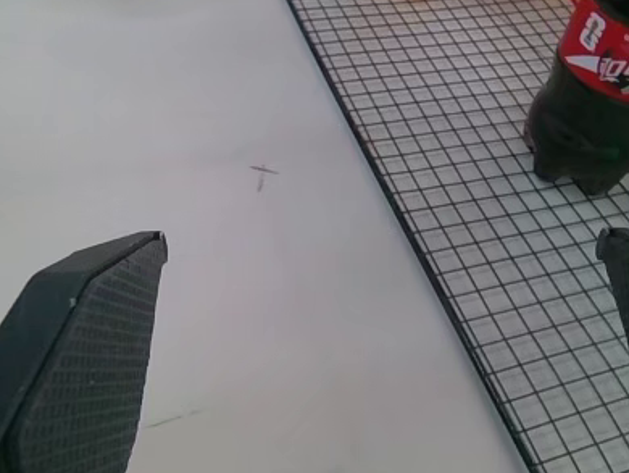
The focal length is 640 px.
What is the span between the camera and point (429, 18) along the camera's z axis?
41.2 cm

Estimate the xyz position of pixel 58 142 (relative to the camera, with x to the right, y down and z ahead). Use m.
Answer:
(-0.124, -0.045, 0.307)

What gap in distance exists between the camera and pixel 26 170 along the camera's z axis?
295mm

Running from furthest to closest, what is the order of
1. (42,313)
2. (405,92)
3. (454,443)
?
1. (405,92)
2. (454,443)
3. (42,313)

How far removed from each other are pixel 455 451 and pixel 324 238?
10.6cm

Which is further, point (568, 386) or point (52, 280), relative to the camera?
point (568, 386)

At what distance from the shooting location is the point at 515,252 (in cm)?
29.3

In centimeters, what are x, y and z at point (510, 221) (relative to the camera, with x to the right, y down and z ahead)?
(9.5, -0.7, 30.5)

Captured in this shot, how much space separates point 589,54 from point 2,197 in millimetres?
266

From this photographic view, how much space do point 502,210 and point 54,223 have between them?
208mm

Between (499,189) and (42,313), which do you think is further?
(499,189)

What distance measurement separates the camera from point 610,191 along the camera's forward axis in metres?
0.33

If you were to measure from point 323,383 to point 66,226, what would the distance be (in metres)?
0.13

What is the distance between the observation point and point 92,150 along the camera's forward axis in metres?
0.31

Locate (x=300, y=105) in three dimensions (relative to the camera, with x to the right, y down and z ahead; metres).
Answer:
(-0.007, -0.071, 0.342)

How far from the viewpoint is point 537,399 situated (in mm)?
247

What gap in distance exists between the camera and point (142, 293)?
3.59 inches

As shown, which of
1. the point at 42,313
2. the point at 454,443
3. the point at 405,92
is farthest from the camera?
the point at 405,92

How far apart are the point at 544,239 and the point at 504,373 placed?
79 mm

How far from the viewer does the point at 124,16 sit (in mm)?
376

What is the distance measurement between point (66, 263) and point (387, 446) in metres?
0.18

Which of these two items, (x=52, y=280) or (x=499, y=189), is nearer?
(x=52, y=280)

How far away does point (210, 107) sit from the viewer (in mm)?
334
